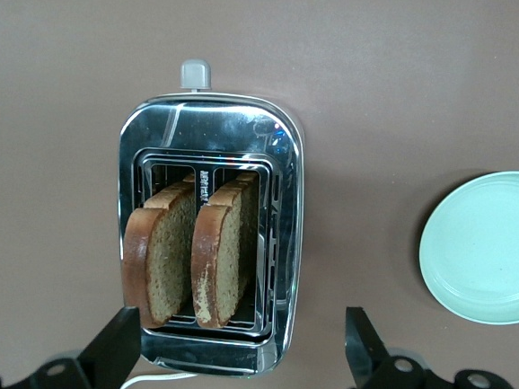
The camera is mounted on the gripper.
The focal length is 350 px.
Input: If the robot grabbed at the view's centre and missed the blue plate seen at column 485, row 241, on which side of the blue plate seen at column 485, row 241 did that attempt land, left or right?
Output: left
Input: If the robot was trying to centre the blue plate seen at column 485, row 241, did its aim overshoot to the right?
Output: no
